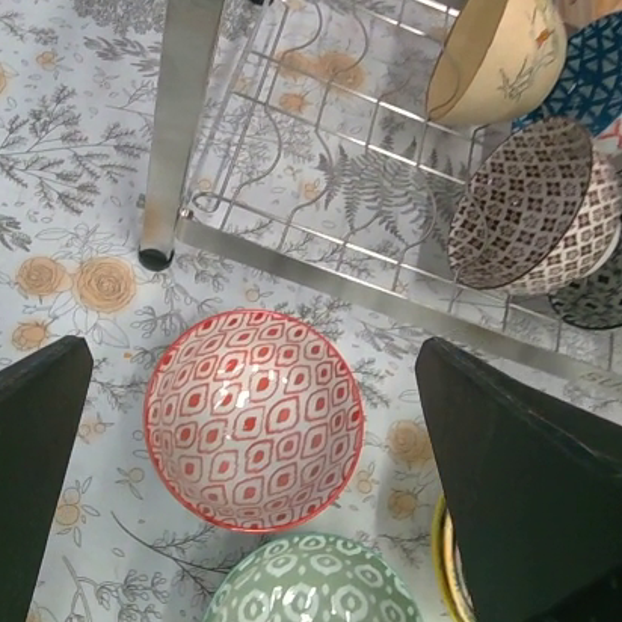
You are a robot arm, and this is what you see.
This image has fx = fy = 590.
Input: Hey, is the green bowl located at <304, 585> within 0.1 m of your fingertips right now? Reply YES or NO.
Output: NO
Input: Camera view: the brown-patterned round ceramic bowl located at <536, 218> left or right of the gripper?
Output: right
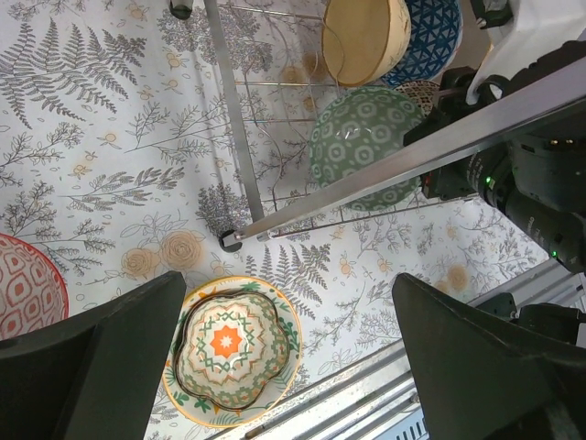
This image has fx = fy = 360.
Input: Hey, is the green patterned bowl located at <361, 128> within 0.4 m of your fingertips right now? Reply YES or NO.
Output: YES
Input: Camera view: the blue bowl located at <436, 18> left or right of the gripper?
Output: right
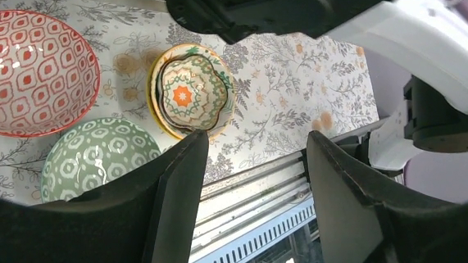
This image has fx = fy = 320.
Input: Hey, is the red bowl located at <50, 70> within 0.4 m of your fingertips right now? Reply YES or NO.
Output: YES
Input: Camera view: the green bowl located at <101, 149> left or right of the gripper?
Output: left
